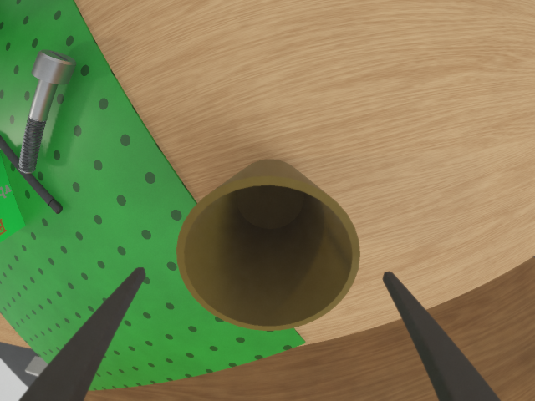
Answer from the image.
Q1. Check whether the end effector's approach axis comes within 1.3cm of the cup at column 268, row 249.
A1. no

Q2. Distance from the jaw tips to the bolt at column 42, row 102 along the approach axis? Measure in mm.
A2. Still 71mm.

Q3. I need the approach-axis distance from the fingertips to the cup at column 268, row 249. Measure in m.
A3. About 0.061m.

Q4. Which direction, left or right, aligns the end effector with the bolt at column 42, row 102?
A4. Left, judging by the image.

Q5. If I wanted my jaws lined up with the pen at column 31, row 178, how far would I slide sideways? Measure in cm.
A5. 19.2cm left, more or less.

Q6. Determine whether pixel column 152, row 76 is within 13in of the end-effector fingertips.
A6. yes

